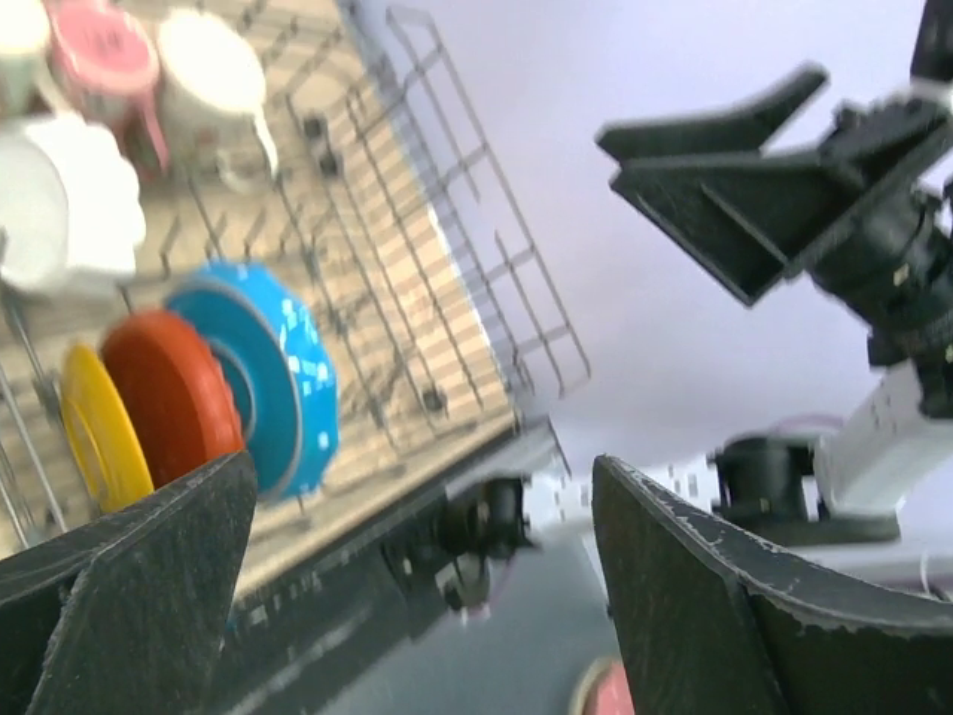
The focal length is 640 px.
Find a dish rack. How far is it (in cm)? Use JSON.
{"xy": [429, 297], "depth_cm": 90.1}
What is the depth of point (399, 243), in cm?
88.8
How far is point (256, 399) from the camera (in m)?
0.454
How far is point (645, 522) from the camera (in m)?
0.105
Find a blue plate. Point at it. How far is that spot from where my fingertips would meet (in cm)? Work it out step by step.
Where the fingertips would meet: at (421, 467), depth: about 14.8 cm
Blue plate: at (253, 323), depth: about 43.8 cm
Ahead = object depth - fingertip depth = 43.8 - 14.8 = 29.0 cm
Right of the fingertips: about -12.9 cm
Down from the fingertips: about -4.9 cm
Total distance = sqrt(ahead^2 + right^2 + down^2) = sqrt(29.0^2 + (-12.9)^2 + (-4.9)^2) = 32.1 cm
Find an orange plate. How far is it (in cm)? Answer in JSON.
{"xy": [163, 365], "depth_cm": 42.4}
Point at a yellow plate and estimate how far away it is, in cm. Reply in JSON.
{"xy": [100, 435], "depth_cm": 39.9}
